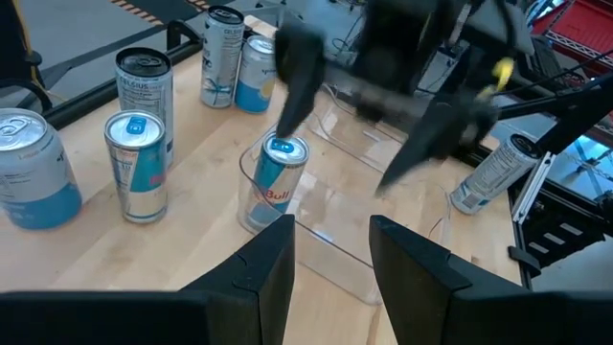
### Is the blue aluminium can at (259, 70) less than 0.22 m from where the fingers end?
No.

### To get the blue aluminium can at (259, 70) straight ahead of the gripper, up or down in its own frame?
Up.

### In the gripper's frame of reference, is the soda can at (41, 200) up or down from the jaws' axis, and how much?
0.071 m down.

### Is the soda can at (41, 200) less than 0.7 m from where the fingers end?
Yes.

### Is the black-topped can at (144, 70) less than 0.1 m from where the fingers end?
No.

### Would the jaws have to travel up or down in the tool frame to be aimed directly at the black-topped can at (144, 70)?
Up.

